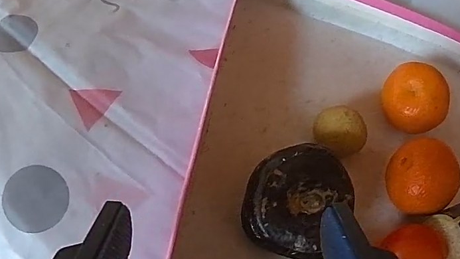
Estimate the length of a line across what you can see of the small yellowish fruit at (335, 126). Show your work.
Physical span: about 2.8 cm
Edge pixels: (317, 115), (365, 145)
Span in the image = sqrt((365 - 317)^2 + (145 - 115)^2) = 57 px
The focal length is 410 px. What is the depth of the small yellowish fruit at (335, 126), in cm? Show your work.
Depth = focal length * physical span / span in the image = 410 * 2.8 / 57 = 20.1 cm
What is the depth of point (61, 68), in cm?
20.0
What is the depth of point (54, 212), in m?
0.156
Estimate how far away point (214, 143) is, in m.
0.192
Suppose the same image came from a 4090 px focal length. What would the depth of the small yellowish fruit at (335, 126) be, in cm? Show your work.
Depth = focal length * physical span / span in the image = 4090 * 2.8 / 57 = 200.9 cm
